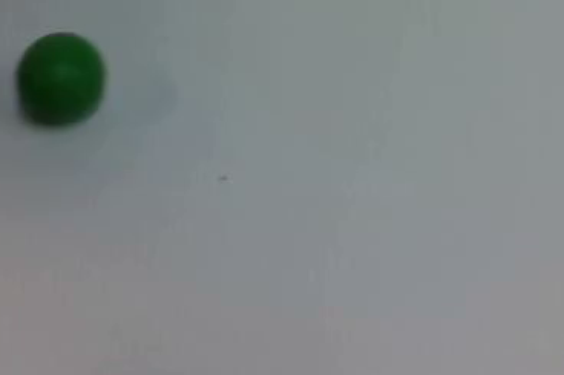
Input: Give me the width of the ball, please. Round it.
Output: about 4 centimetres
